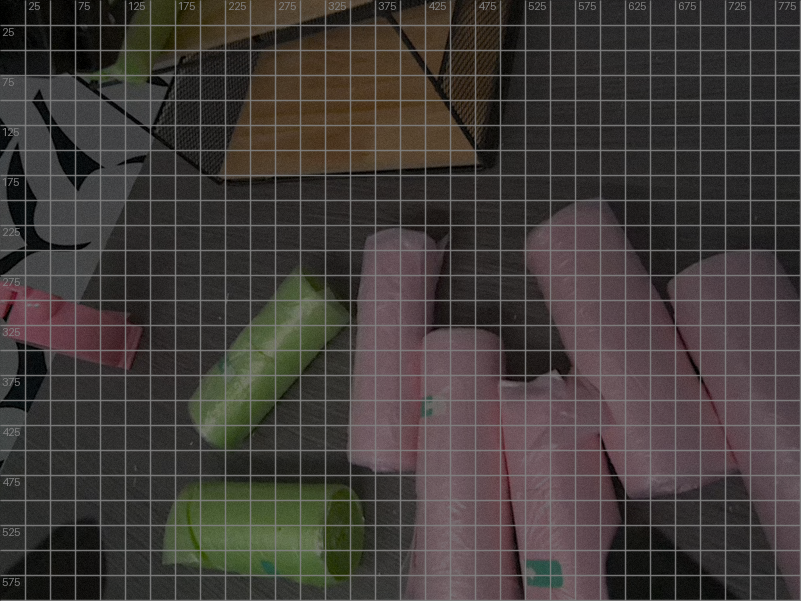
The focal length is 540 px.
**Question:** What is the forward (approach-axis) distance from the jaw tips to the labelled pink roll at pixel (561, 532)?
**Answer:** 101mm.

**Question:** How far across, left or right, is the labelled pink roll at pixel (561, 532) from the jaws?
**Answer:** 88mm right.

